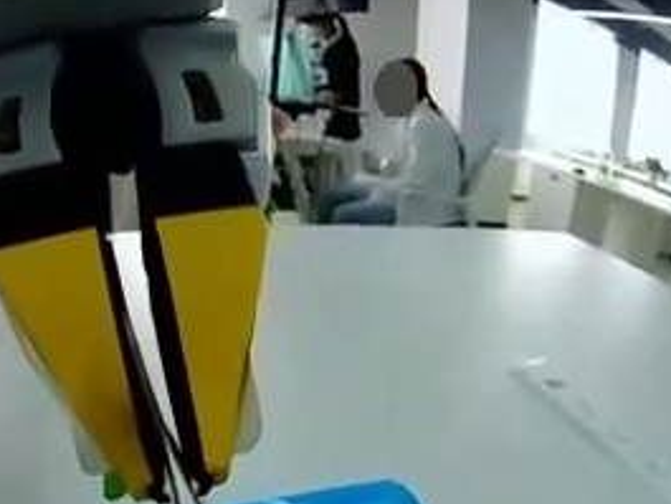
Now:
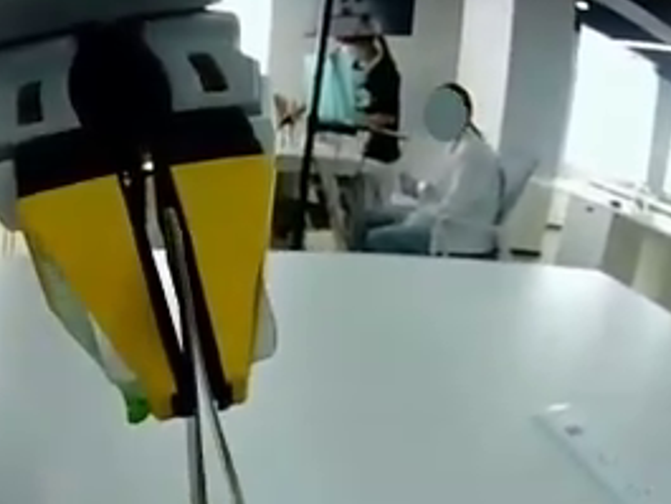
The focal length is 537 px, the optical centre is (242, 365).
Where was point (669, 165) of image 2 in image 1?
[632, 132]
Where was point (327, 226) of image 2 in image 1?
[292, 207]
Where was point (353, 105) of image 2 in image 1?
[311, 83]
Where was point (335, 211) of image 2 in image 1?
[299, 191]
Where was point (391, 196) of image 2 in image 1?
[354, 174]
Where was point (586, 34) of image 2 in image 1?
[544, 6]
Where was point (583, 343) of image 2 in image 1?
[557, 301]
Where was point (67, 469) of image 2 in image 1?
[45, 449]
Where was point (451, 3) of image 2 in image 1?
out of view
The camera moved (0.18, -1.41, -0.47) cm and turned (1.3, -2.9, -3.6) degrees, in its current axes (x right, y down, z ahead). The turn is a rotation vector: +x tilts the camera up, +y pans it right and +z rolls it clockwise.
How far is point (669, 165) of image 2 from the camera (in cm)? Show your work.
Match in image 1: (632, 132)
Lens distortion: too large to triangulate
Depth ≈ 391.1 cm
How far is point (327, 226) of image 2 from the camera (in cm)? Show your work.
Match in image 1: (292, 207)
Lens distortion: small
With the camera's turn undone = (292, 207) rotated by (-1.3, 2.9, 3.6) degrees = (329, 223)
Shift in y = 223 - 226 = -3 px, too small to triangulate
Depth ≈ 234.7 cm
